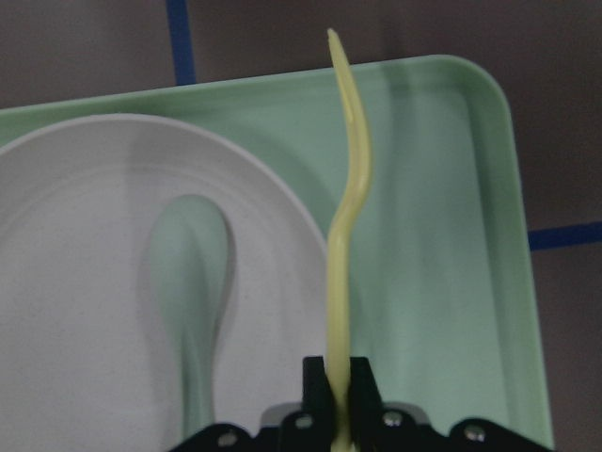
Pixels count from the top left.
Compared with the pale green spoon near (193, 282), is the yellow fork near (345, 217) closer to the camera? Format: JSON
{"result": true}
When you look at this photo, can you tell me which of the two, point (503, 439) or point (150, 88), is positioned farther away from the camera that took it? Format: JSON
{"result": "point (150, 88)"}
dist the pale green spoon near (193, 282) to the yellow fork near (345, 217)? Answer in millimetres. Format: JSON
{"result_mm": 93}
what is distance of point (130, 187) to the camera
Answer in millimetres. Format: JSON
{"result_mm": 215}
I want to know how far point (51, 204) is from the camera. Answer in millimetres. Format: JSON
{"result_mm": 212}
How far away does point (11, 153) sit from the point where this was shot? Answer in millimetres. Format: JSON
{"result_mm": 196}
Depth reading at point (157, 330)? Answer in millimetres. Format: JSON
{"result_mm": 212}
